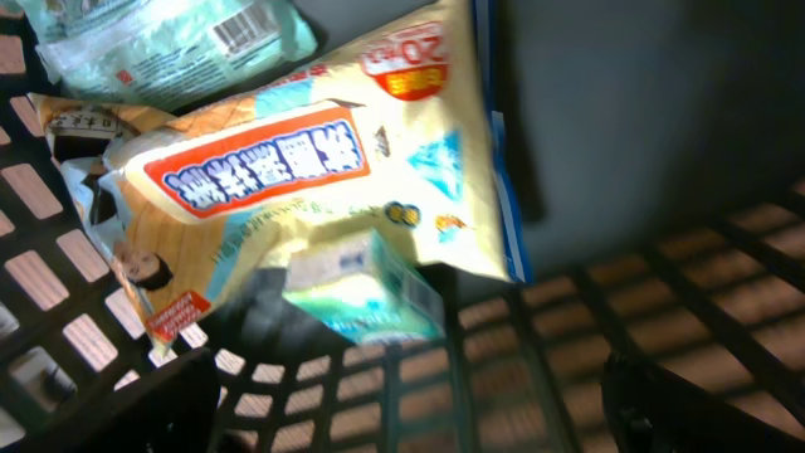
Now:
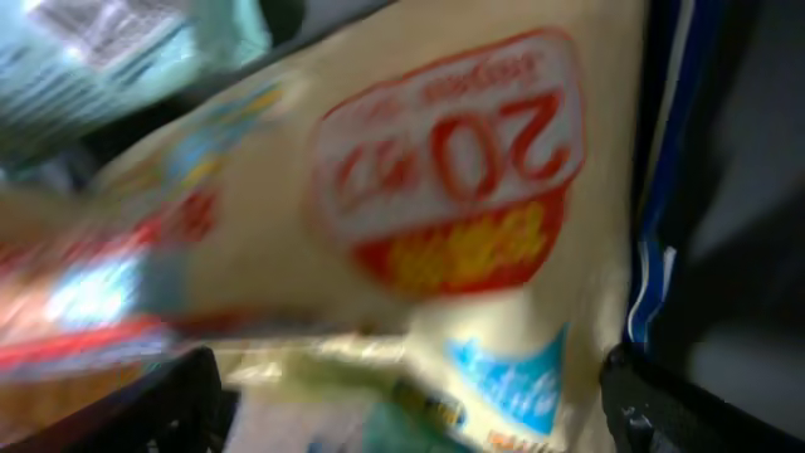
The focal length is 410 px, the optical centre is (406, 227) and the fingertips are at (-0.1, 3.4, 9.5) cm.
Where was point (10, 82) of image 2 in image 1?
[176, 66]
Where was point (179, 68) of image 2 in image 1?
[268, 59]
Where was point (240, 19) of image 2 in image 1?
[297, 40]
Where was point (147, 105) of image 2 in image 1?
[243, 79]
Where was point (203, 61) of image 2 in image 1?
[281, 56]
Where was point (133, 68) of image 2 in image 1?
[244, 59]
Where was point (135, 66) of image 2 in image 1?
[245, 58]
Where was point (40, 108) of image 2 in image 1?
[186, 79]
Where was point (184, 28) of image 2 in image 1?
[277, 39]
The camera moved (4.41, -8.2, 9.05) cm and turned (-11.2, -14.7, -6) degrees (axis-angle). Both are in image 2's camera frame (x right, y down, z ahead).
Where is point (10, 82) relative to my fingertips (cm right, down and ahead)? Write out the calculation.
Same point in image 1: (176, 66)
Lens distortion: small
Corrected for the turn = (176, 66) rotated by (11.2, 14.7, 6) degrees = (305, -32)
Parallax in x = 305 - 10 = 295 px
Pixels from centre = 305 - 406 = -101 px
Depth = (focal length · move right - pixels from centre · move ahead) / parallax = (410 · 4.41 - (-101) · 9.05) / 295 = (1808.1 - (-914.05)) / 295 = 2722.15 / 295 = 9.2 cm
Right of the camera = (x - centre x) · depth / focal length = (10 - 406) · 9.2 / 410 = -8.9 cm
Down from the camera = (y - centre y) · depth / focal length = (82 - 227) · 9.2 / 410 = -3.3 cm
From the fingertips = (right, down, depth) - fingertips = (-8.9, -3.3, 9.2) - (-0.1, 3.4, 9.5) = (-8.8, -6.7, -0.3) cm
Between the fingers? no
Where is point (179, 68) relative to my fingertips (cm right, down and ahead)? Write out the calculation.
Same point in image 1: (268, 59)
Lens distortion: small
Corrected for the turn = (268, 59) rotated by (11.2, 14.7, 6) degrees = (393, -42)
Parallax in x = 393 - 179 = 214 px
Pixels from centre = 393 - 406 = -13 px
Depth = (focal length · move right - pixels from centre · move ahead) / parallax = (410 · 4.41 - (-13) · 9.05) / 214 = (1808.1 - (-117.65)) / 214 = 1925.75 / 214 = 9.0 cm
Right of the camera = (x - centre x) · depth / focal length = (179 - 406) · 9.0 / 410 = -5.0 cm
Down from the camera = (y - centre y) · depth / focal length = (68 - 227) · 9.0 / 410 = -3.5 cm
From the fingertips = (right, down, depth) - fingertips = (-5.0, -3.5, 9.0) - (-0.1, 3.4, 9.5) = (-4.9, -6.9, -0.5) cm
Between the fingers? no
